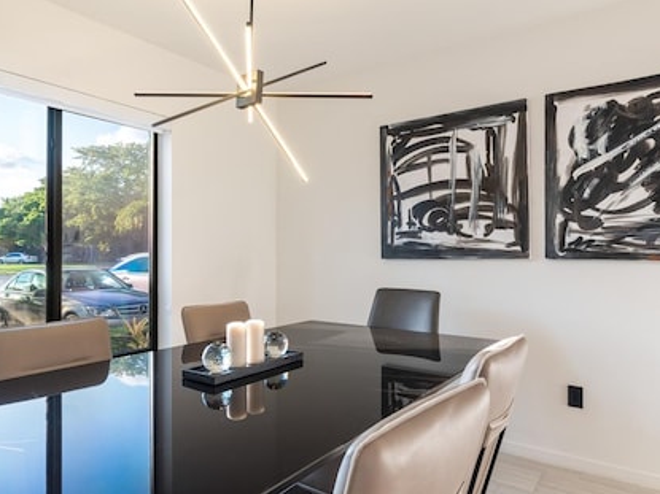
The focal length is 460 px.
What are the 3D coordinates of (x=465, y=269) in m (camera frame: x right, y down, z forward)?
(0.87, 0.15, 3.17)

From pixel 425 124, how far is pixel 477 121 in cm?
34

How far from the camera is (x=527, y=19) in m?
2.91

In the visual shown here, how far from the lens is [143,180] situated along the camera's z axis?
122 inches

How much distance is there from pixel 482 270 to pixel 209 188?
199 centimetres

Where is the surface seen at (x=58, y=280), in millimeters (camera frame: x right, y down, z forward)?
(-1598, 195, 2512)

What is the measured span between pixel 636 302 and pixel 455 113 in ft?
4.98

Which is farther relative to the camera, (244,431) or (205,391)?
(205,391)

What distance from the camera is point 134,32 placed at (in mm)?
2798

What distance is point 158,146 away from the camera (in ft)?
10.3

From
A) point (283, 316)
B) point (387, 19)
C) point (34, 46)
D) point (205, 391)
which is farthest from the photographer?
point (283, 316)

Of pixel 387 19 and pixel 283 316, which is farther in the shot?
pixel 283 316

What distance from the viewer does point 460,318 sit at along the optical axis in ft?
10.4

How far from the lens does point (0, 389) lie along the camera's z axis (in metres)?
1.30

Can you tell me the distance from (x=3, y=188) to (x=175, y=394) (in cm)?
181

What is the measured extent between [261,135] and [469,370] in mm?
3132

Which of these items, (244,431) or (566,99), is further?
(566,99)

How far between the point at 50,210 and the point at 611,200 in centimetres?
315

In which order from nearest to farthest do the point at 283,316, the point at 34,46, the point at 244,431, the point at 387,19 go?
the point at 244,431
the point at 34,46
the point at 387,19
the point at 283,316

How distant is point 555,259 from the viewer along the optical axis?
2.88m

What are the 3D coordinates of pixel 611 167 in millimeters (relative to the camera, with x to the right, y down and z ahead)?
(1504, -427, 2728)

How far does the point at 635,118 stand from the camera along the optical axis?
8.78 ft

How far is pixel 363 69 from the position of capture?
3.54 m
